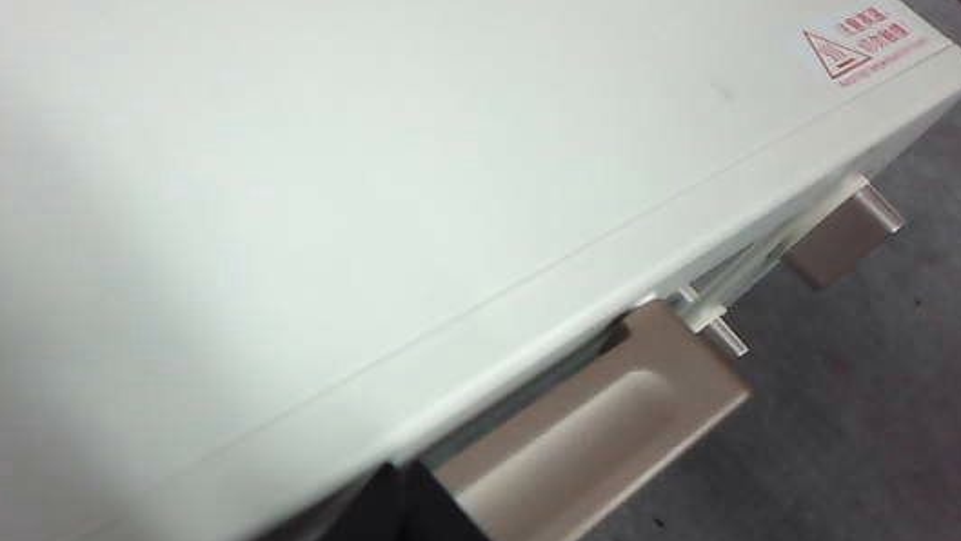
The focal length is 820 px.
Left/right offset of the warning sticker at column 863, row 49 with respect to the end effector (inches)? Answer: 4.6 inches to the right.
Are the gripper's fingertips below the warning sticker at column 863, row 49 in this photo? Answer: Yes.
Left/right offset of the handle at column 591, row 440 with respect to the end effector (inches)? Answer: 1.2 inches to the right.
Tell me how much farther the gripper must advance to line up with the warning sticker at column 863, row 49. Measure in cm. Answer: About 11.7 centimetres along the axis.
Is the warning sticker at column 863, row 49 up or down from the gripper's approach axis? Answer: Go up.
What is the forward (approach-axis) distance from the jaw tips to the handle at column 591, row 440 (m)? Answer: The handle at column 591, row 440 is 0.020 metres ahead.
